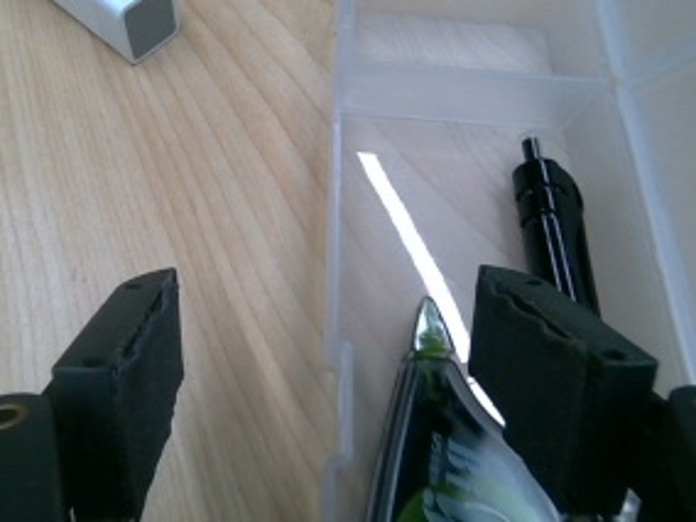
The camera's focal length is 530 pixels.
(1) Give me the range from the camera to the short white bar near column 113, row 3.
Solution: 5.3 in
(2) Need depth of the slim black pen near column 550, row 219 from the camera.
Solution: 5.3 in
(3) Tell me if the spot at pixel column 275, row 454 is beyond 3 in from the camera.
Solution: yes
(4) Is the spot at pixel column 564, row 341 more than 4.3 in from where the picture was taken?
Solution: no
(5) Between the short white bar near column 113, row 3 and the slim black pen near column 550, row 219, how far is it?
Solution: 4.9 in
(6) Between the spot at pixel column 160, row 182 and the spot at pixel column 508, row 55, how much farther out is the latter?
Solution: 1.4 in
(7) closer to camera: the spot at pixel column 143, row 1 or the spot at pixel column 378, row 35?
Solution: the spot at pixel column 143, row 1
